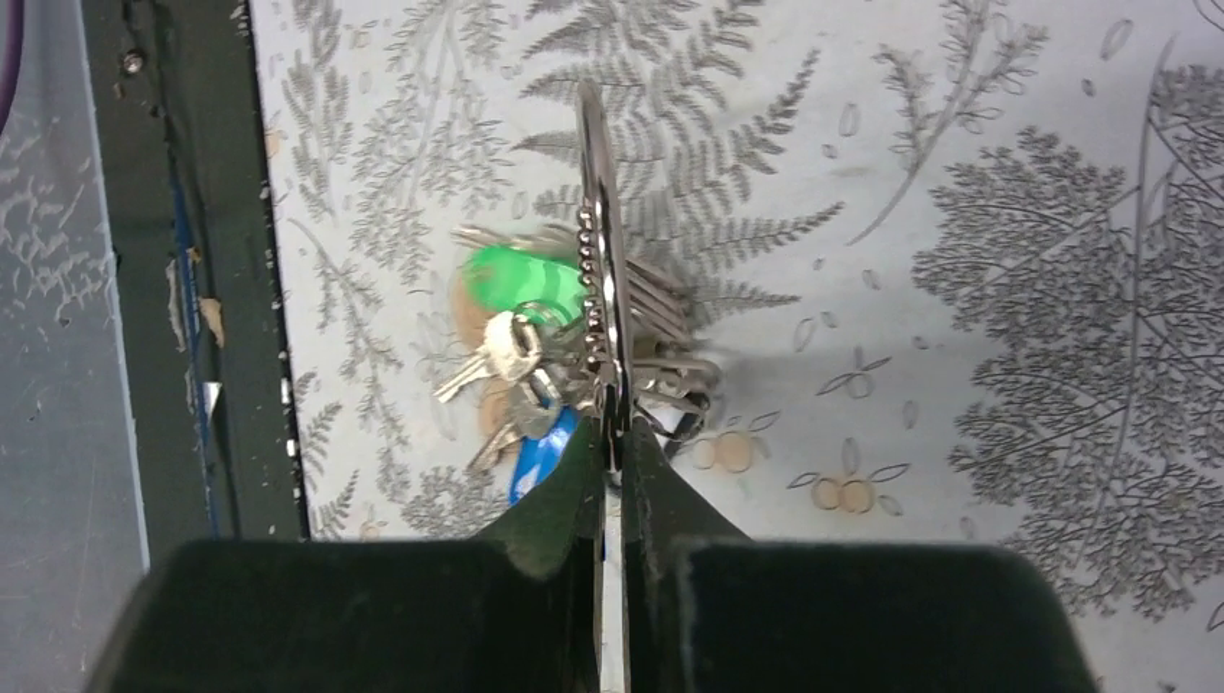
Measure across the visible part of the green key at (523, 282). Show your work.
Physical span ≈ 1.8 cm
Opposite edges: (517, 306), (531, 254)
Apparent span = √((531 − 517)² + (306 − 254)²) = 54 px
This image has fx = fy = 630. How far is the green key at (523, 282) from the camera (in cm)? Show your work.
Depth = focal length × physical span ÷ apparent span = 630 × 1.8 ÷ 54 = 21.0 cm
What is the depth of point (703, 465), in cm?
19.5
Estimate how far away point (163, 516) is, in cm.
32.1
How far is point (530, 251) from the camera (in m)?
0.217
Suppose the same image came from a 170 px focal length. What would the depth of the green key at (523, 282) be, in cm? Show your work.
Depth = focal length × physical span ÷ apparent span = 170 × 1.8 ÷ 54 = 5.7 cm
